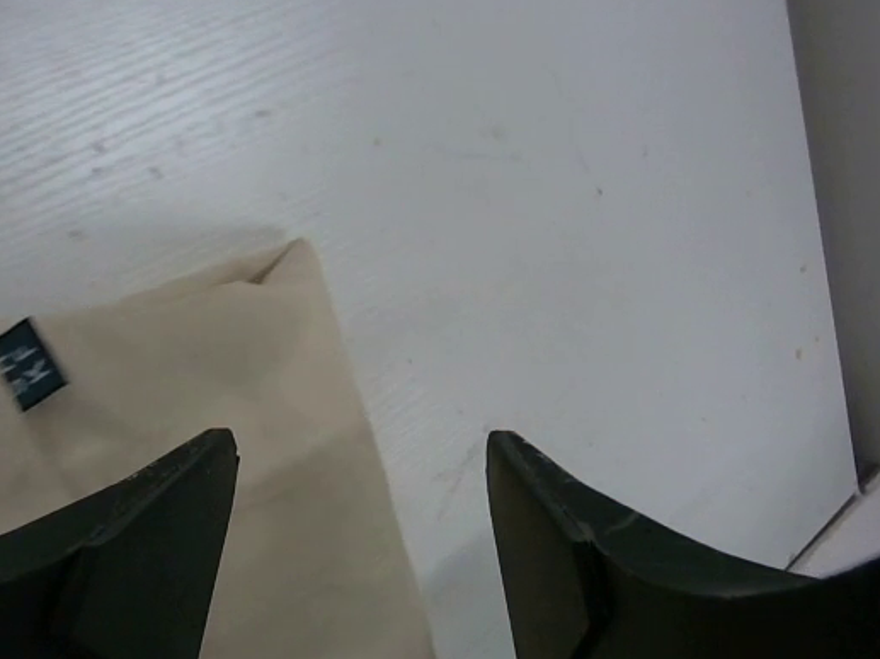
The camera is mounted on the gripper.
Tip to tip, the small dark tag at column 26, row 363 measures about 0.02 m.
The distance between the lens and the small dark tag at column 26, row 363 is 0.18 m.
